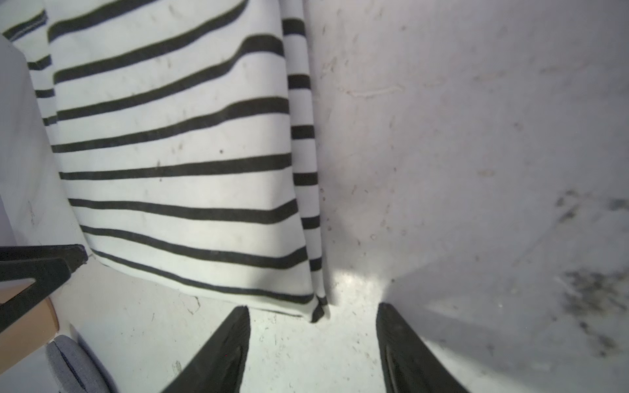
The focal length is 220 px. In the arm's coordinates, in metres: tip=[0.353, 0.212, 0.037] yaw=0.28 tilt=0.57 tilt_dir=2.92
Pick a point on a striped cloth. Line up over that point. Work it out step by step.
Striped cloth: at (171, 86)
Where the gripper would land: (314, 309)
Gap right in the picture ≈ -0.064 m
Gap up in the picture ≈ 0.091 m
Picture right, in the arm's axes = (cos(yaw), sin(yaw)) = (cos(0.28), sin(0.28)) = (0.961, 0.276)
Picture up, in the arm's axes = (-sin(yaw), cos(yaw)) = (-0.276, 0.961)
Move = gap right * picture right + gap up * picture up = -0.064 * (0.961, 0.276) + 0.091 * (-0.276, 0.961) = (-0.087, 0.070) m
Goal = tip + move = (0.353, 0.212) + (-0.087, 0.070) = (0.266, 0.282) m
Distance to move = sqrt((-0.087)^2 + 0.070^2) = 0.112 m
Already lined up (within 0.02 m)? 0.112 >= 0.02, so no
